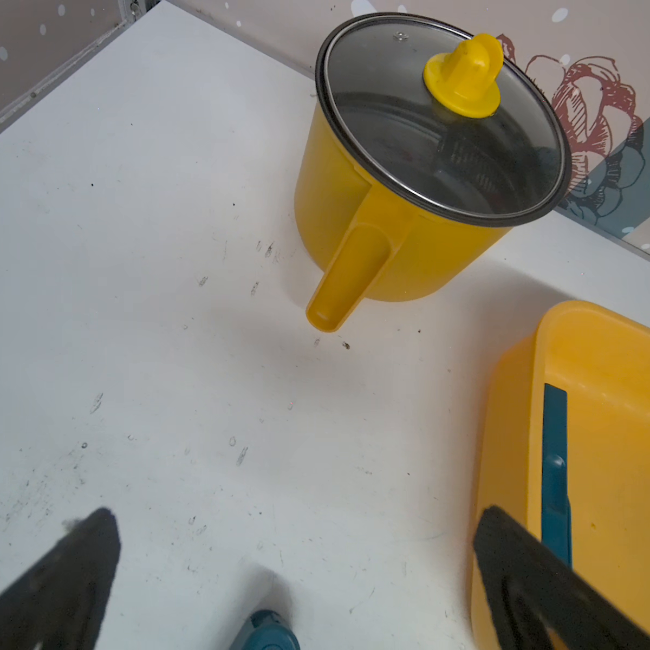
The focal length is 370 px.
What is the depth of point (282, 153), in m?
0.35
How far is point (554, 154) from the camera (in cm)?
23.2
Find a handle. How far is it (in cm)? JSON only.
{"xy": [345, 280], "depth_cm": 22.0}
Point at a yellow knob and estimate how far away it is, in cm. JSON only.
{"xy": [463, 75], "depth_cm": 20.3}
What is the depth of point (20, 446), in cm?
21.6
